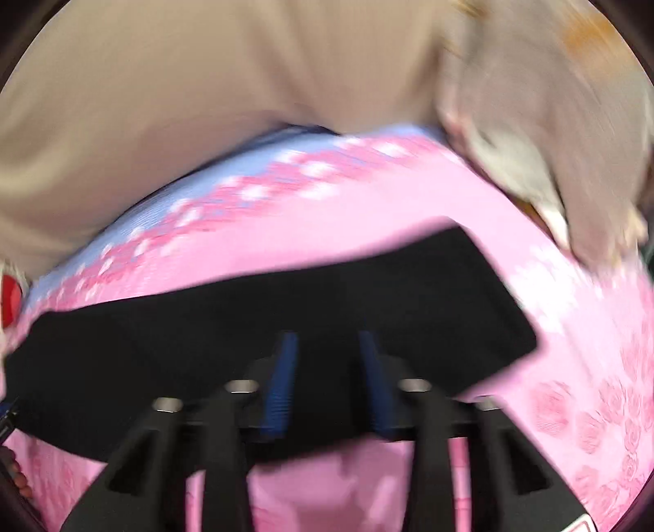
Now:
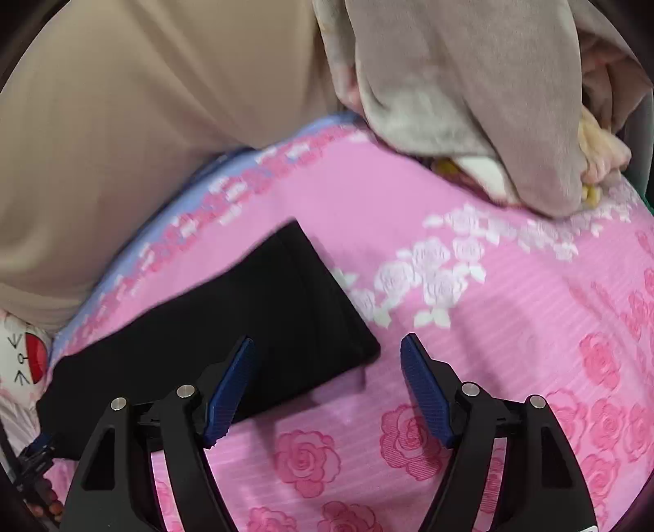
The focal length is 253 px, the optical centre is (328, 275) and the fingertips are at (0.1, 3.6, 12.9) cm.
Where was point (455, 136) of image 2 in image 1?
[542, 187]
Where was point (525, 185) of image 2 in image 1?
[579, 238]
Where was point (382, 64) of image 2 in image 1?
[499, 107]
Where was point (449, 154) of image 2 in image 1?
[533, 199]
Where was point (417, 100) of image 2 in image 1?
[521, 149]
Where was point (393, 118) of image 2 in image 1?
[496, 154]
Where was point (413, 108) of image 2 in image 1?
[515, 153]
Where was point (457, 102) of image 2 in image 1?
[549, 162]
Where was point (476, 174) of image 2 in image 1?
[552, 222]
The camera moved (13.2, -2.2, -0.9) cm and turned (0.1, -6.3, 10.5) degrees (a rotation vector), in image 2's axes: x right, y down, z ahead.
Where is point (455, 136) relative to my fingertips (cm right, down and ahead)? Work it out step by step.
Same point in image 1: (542, 187)
Lens distortion: too large to triangulate
Depth by eye ~ 18.0 cm
Right of the camera ~ 11.4 cm
Down from the camera ~ -12.4 cm
Offset = (right, down, depth) - fingertips = (11.4, -12.4, 18.0) - (0.1, 3.6, 12.9) = (11.3, -16.0, 5.1) cm
Between the fingers? no
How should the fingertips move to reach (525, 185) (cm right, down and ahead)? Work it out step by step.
Same point in image 1: (579, 238)
Lens distortion: too large to triangulate
Depth by eye ~ 14.5 cm
Right of the camera ~ 15.6 cm
Down from the camera ~ -7.1 cm
Offset = (right, down, depth) - fingertips = (15.6, -7.1, 14.5) - (0.1, 3.6, 12.9) = (15.5, -10.7, 1.6) cm
Between the fingers? no
